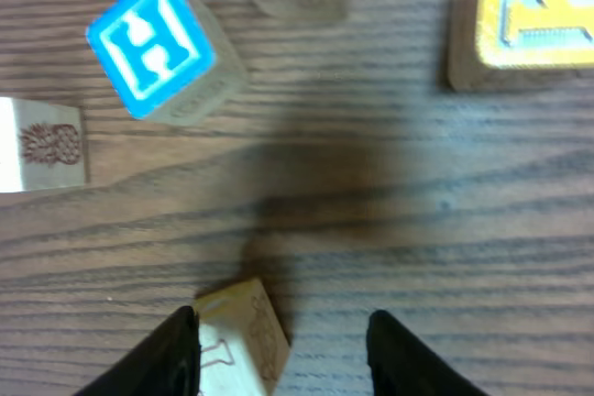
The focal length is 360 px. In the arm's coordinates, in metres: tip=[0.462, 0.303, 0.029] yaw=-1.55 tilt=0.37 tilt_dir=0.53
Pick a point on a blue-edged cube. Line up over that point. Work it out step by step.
Blue-edged cube: pixel (161, 45)
Spot straight below the gripper: (308, 284)
Error right in the image ≈ -0.037 m
Error up in the image ≈ 0.075 m
Image right, in the arm's axes = (cos(yaw), sin(yaw)) = (cos(-1.55), sin(-1.55)) = (0.021, -1.000)
Image up, in the arm's axes = (-sin(yaw), cos(yaw)) = (1.000, 0.021)
Move = error right × image right + error up × image up = -0.037 × (0.021, -1.000) + 0.075 × (1.000, 0.021) = (0.074, 0.039) m
New position = tip + move = (0.462, 0.303) + (0.074, 0.039) = (0.536, 0.342) m
Length of the move = √(0.074² + 0.039²) = 0.084 m
Lined up already (within 0.02 m)? 0.084 ≥ 0.02, so no
